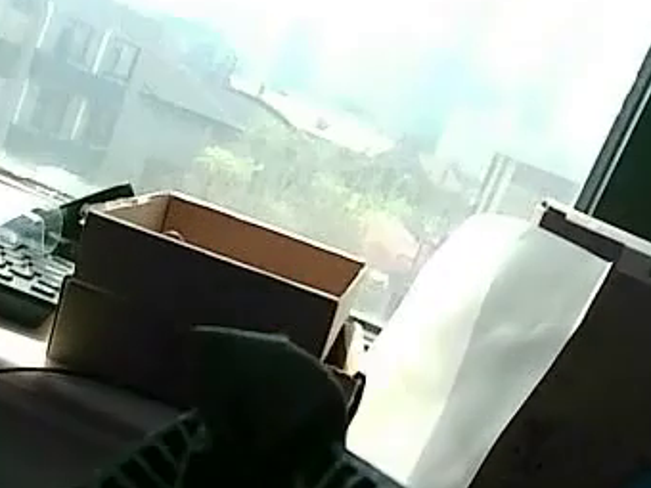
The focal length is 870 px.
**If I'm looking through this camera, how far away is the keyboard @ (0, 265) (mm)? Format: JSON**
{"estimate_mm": 624}

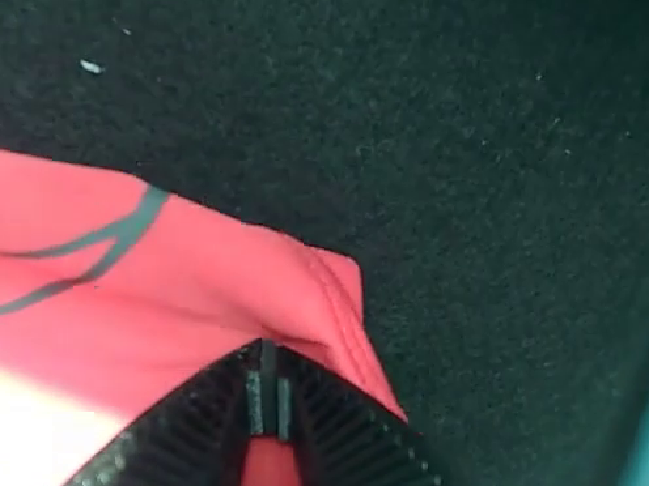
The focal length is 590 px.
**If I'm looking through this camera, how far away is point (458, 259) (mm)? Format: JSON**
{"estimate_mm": 144}

